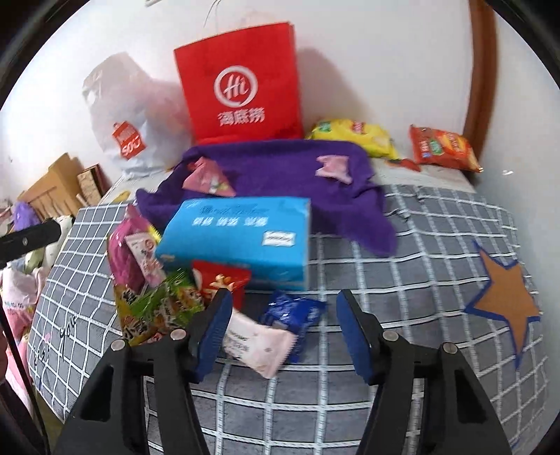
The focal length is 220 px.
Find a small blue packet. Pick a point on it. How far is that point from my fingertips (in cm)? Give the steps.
Where the fingertips would meet: at (286, 297), depth ≈ 12.9 cm
Small blue packet: at (291, 312), depth ≈ 18.4 cm
Forward = object depth - fingertip depth = 18.4 - 12.9 = 5.5 cm
Right of the fingertips ≈ 0.5 cm
Down from the fingertips ≈ 2.9 cm
Distance = sqrt(forward^2 + right^2 + down^2) = sqrt(5.5^2 + 0.5^2 + 2.9^2) = 6.2 cm
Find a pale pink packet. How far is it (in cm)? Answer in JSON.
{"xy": [259, 347], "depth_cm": 15.0}
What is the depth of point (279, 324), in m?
0.179
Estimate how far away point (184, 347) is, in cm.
6.6
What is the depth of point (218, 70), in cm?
29.5
